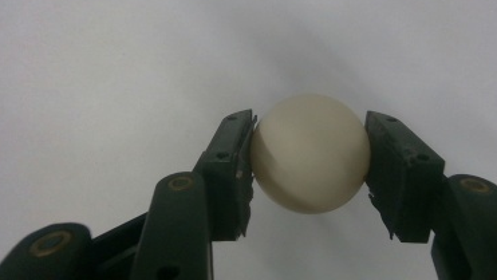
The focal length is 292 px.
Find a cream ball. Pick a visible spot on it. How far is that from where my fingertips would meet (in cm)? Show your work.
Where the fingertips would meet: pixel (302, 135), depth ≈ 11.2 cm
Cream ball: pixel (311, 153), depth ≈ 8.1 cm
Ahead = object depth - fingertip depth = 8.1 - 11.2 = -3.1 cm
Right of the fingertips ≈ 0.0 cm
Down from the fingertips ≈ 0.3 cm
Total distance = √(ahead² + right² + down²) = √((-3.1)² + 0.0² + 0.3²) = 3.1 cm
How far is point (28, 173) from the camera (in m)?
0.161
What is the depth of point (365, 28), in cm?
19.3
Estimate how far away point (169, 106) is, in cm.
17.3
